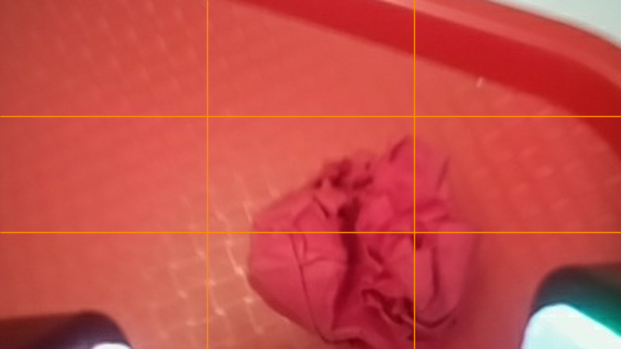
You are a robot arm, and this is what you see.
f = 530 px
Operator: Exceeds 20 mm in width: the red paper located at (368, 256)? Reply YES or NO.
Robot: YES.
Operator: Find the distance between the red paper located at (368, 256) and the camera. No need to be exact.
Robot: 106 mm.
